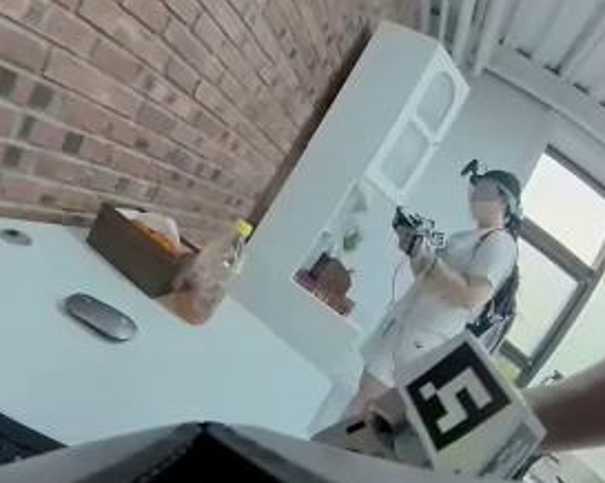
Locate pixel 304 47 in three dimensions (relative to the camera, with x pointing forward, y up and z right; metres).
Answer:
(1.097, 0.663, 0.035)

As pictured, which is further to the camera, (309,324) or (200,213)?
(309,324)

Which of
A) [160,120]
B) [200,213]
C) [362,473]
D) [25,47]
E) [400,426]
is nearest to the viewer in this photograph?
[362,473]

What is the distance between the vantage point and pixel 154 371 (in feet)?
1.275

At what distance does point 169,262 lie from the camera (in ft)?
1.818

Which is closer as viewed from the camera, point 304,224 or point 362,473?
point 362,473

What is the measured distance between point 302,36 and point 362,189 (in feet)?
2.182

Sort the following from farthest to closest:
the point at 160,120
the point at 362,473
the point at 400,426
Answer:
the point at 160,120 → the point at 400,426 → the point at 362,473

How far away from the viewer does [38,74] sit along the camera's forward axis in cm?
40.4

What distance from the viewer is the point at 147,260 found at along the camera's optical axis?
1.838 feet

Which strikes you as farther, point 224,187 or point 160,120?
point 224,187

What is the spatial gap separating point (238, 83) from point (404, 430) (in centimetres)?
92.1

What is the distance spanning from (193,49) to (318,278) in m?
0.992

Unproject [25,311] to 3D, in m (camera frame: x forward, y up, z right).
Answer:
(0.312, -0.085, -0.333)

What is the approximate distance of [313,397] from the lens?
2.015 ft

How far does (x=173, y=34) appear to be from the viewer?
24.11 inches

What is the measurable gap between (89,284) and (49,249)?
0.365 ft

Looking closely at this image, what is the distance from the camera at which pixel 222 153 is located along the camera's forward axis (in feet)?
3.378

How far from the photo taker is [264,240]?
4.756 feet

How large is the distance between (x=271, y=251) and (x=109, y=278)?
3.078ft

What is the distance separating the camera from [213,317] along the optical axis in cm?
65.8

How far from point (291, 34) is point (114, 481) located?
3.813 ft

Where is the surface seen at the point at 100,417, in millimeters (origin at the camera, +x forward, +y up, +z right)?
(266, -179, -192)
